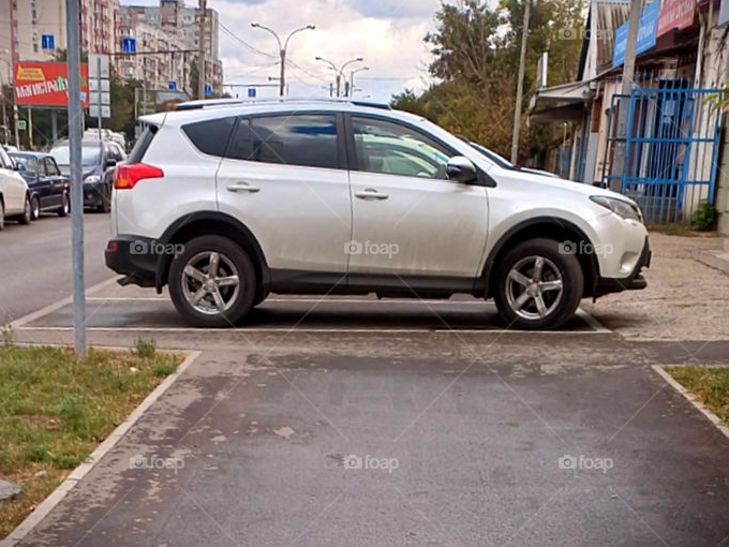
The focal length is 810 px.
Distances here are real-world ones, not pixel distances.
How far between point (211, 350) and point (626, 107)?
40.7ft

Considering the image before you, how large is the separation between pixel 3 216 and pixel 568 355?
15.2 m

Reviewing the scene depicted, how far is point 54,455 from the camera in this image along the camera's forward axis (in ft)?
14.6

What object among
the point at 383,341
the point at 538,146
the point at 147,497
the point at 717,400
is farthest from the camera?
the point at 538,146

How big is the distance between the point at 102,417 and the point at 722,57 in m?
15.7

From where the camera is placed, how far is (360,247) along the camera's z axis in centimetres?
763

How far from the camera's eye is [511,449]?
4.80 metres

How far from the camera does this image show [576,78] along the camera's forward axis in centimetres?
3658

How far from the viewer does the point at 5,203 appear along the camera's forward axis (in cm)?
1846

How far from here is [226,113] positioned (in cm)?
785

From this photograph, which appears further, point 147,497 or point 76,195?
point 76,195

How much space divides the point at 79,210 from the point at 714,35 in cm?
1538

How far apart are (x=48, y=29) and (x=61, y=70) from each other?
9.70ft

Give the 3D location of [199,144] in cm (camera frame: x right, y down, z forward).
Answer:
(-158, -124, 774)

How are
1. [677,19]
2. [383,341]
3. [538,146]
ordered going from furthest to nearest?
[538,146] → [677,19] → [383,341]

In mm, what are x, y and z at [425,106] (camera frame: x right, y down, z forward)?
(3873, -10679, 51799)

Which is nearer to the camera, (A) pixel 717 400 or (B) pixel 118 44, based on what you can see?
(A) pixel 717 400

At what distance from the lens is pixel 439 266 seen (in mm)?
7658

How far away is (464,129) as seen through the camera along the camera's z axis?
120 feet

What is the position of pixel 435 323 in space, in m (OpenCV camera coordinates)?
(0.73, 0.51, 8.30)

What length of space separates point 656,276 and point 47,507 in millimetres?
8962

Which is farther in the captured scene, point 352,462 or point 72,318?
point 72,318

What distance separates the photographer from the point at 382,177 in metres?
7.66
